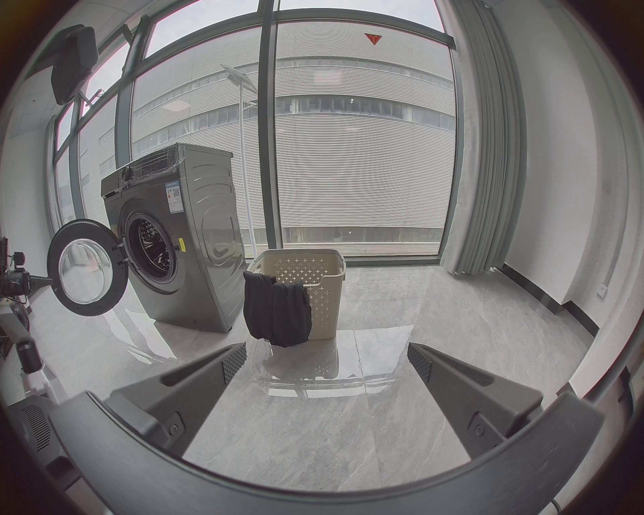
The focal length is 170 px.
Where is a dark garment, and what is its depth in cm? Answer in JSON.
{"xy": [291, 306], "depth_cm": 59.0}
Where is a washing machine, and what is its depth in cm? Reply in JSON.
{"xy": [173, 236], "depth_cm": 52.9}
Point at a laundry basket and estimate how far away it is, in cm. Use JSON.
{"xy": [320, 269], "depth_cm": 84.7}
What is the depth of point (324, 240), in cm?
139.4
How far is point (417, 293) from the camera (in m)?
1.041
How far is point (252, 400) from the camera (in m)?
0.479
